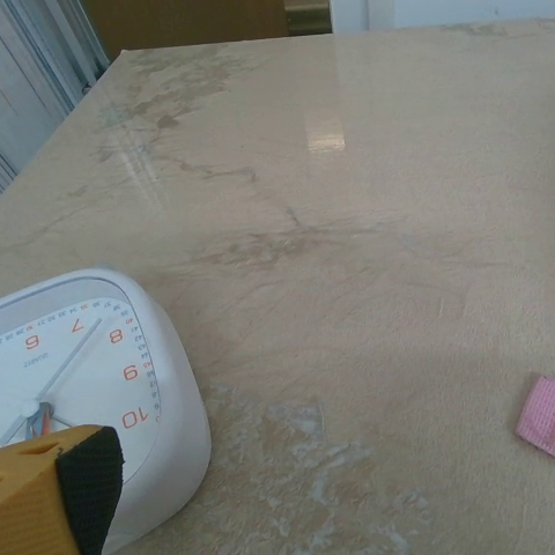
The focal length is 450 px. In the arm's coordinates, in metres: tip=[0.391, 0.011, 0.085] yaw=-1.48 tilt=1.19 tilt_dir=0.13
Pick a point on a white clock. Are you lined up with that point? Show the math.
White clock: pixel (78, 370)
Where the gripper would land, going straight down: (356, 524)
Offset right in the picture ≈ -0.090 m
Offset up in the picture ≈ 0.038 m
Picture right, in the arm's axes = (cos(yaw), sin(yaw)) = (cos(-1.48), sin(-1.48)) = (0.091, -0.996)
Picture up, in the arm's axes = (-sin(yaw), cos(yaw)) = (0.996, 0.091)
Move = offset right × picture right + offset up × picture up = -0.090 × (0.091, -0.996) + 0.038 × (0.996, 0.091) = (0.030, 0.093) m
Target = tip + move = (0.391, 0.011) + (0.030, 0.093) = (0.421, 0.104) m
Distance to move = √(0.030² + 0.093²) = 0.098 m
Lined up (within 0.02 m)? 0.098 ≥ 0.02, so no
